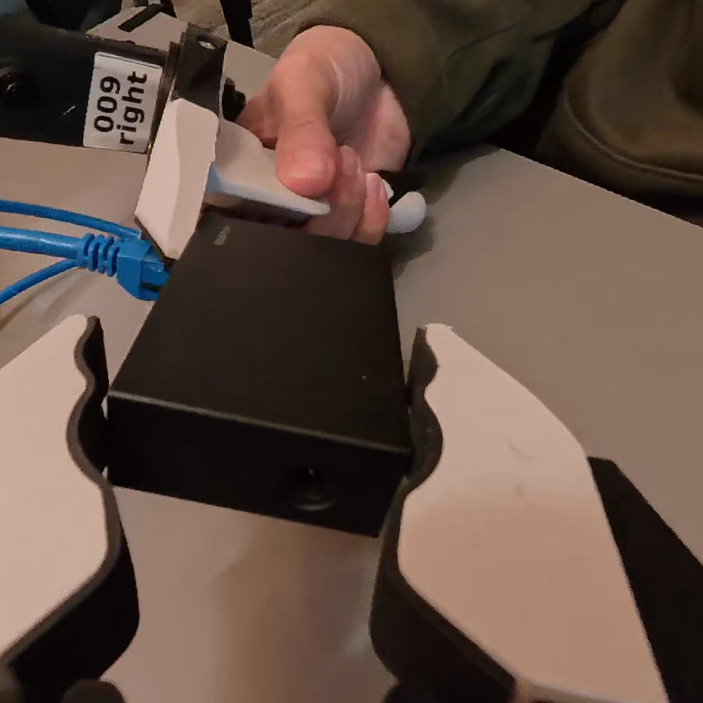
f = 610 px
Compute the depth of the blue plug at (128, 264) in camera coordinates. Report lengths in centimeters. Somewhere near 15 cm.
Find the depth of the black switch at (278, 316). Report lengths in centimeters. Roughly 13 cm.
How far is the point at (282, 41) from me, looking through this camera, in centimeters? It's roughly 214 cm from the lens.
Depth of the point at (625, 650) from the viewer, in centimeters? Its depth is about 7 cm.
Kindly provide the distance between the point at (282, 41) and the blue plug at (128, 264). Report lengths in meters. The distance is about 2.26 m.
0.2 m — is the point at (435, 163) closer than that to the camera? no
